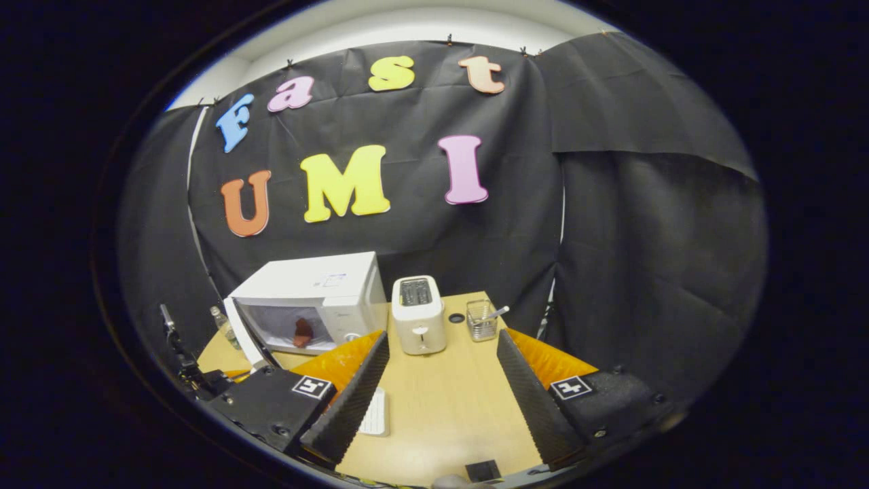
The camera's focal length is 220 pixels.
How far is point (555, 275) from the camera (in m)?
0.991
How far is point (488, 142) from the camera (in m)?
0.773
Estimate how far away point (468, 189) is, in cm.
82.7
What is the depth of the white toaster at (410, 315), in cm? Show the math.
Actual size ≈ 12.7 cm
Edges: (391, 316), (444, 314)
Size in the image = √((444 − 391)² + (316 − 314)²) = 53 px
Depth = focal length × actual size ÷ size in the image = 220 × 12.7 ÷ 53 = 52.7 cm
